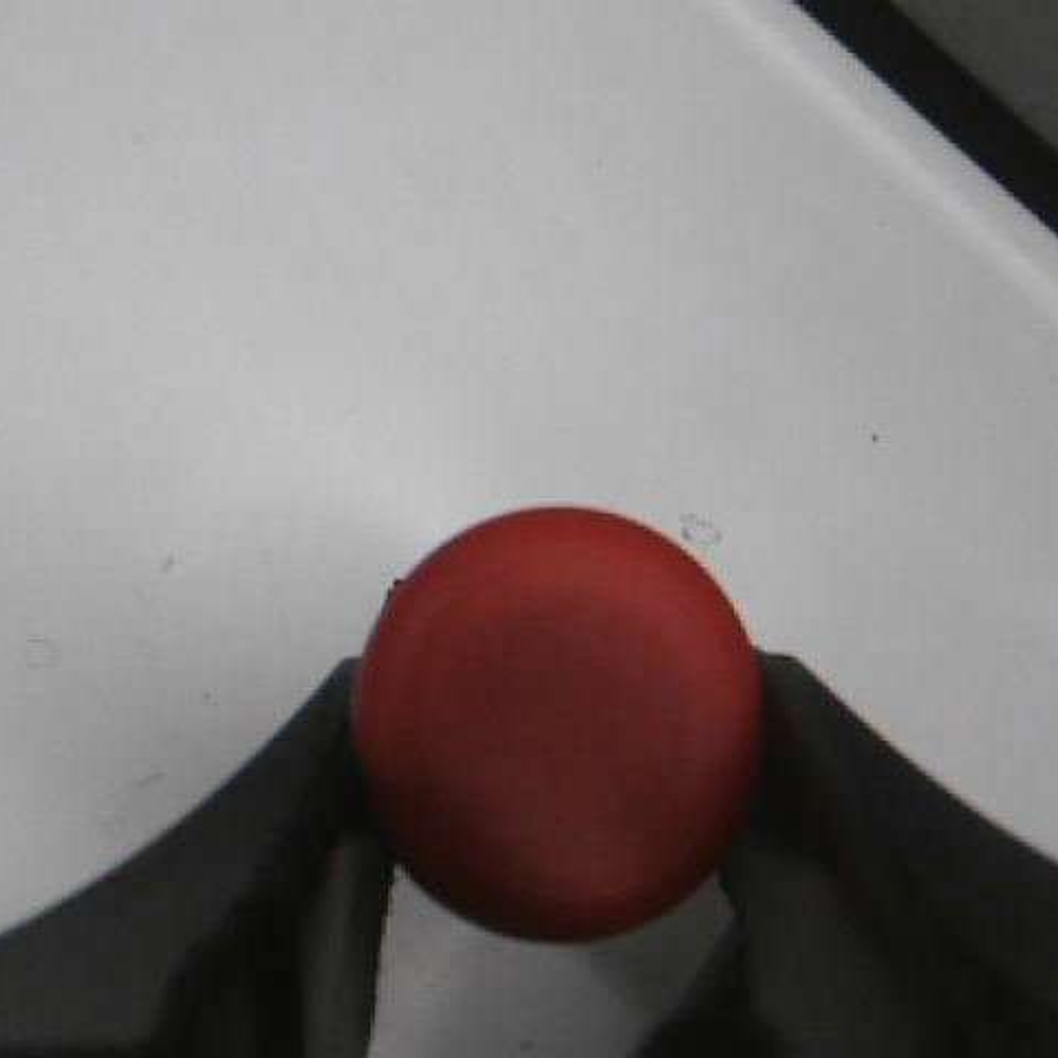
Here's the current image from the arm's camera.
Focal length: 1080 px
**Question:** Is the red button located at (x=558, y=693) small enough across to fit a 6cm opening?
**Answer:** Yes

